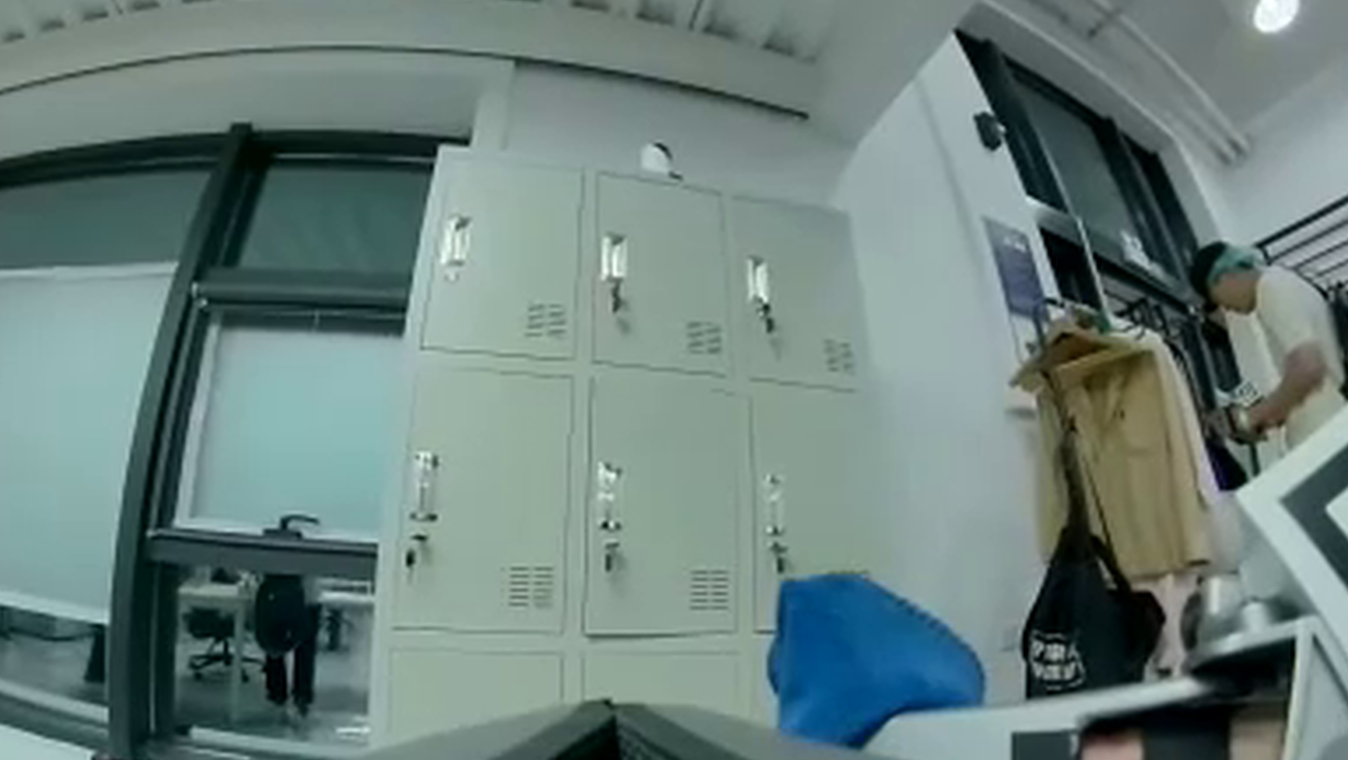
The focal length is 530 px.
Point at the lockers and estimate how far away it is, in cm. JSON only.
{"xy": [614, 450], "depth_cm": 87.9}
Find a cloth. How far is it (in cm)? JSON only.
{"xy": [866, 660], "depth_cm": 13.5}
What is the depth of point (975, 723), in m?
0.11
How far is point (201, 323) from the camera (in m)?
1.49
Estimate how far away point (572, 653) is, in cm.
79.1
